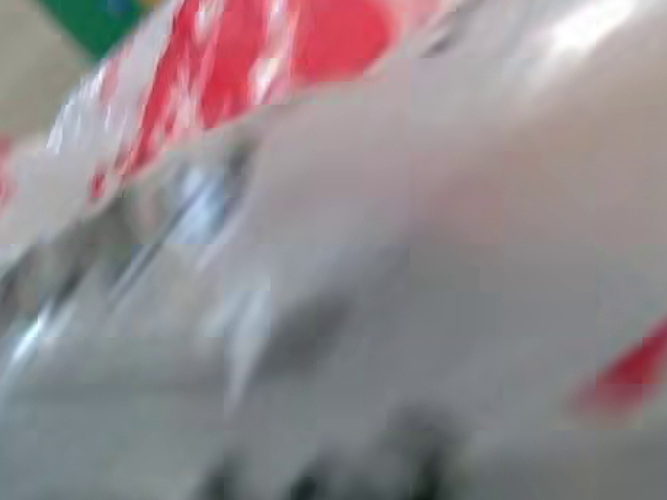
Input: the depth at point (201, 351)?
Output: 0.104 metres
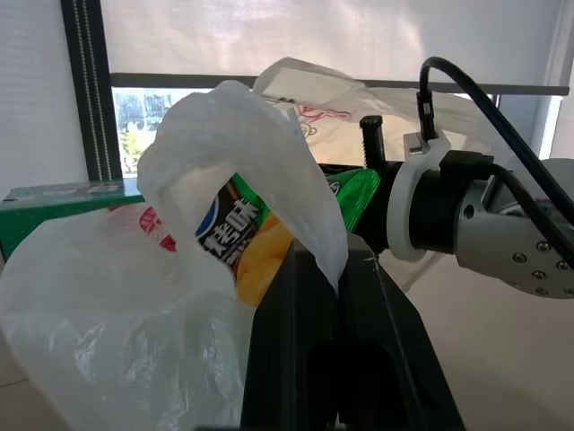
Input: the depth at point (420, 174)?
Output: 0.205 metres
